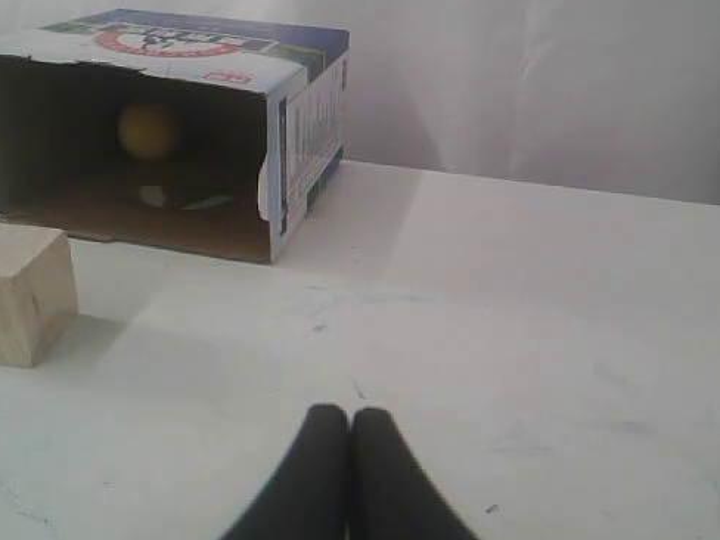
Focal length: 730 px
<question>Along the viewing direction, how far away is the spot at [40, 403]? Round it. Don't use digits.</question>
<answer>Forty-one centimetres.</answer>
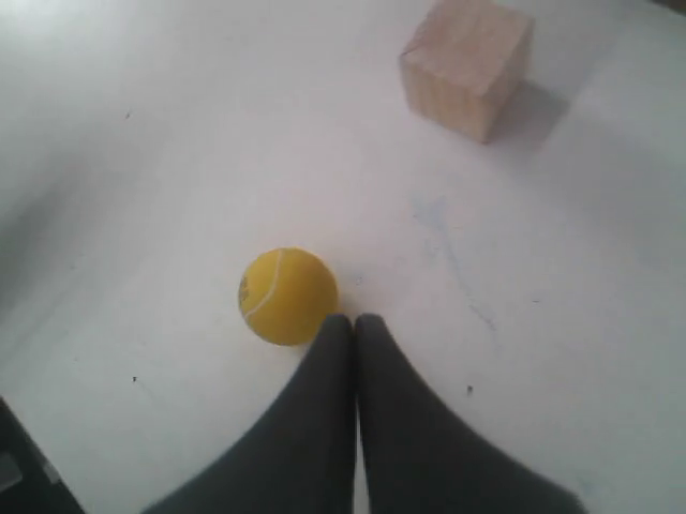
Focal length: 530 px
<question>Along the viewing direction, how far away is the ball seen at [287, 297]? Round it. Don't use digits.</question>
<answer>Twenty-nine centimetres.</answer>
